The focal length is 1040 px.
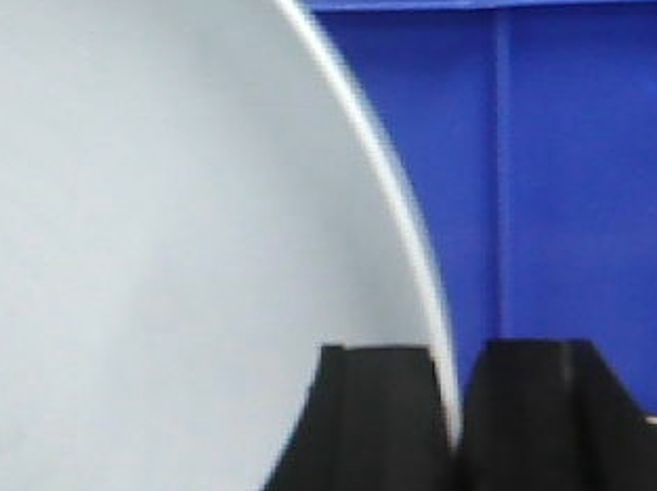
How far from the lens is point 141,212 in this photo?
0.147 m

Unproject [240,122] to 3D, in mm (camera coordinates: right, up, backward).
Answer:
(-12, 16, -140)

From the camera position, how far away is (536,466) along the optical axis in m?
0.095

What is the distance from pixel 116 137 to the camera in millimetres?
145

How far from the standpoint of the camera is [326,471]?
3.75 inches

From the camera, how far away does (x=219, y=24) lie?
0.142 metres

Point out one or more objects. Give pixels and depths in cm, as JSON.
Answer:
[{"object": "blue bin", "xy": [618, 168], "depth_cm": 32.8}, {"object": "plate", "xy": [28, 248], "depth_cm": 15.7}]

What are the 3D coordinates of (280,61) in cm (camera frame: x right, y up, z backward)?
(-0.7, 2.5, -14.0)

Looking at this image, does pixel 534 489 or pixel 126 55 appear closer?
pixel 534 489

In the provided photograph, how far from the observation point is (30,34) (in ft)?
0.480

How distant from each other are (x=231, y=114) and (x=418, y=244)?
0.032 m

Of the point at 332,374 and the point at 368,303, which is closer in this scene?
the point at 332,374

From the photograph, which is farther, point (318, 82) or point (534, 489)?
point (318, 82)

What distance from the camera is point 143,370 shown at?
0.510 ft

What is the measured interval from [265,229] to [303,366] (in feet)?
0.068

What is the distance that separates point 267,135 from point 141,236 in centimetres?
2.3

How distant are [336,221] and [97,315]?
39 mm

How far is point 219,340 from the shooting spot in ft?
0.489
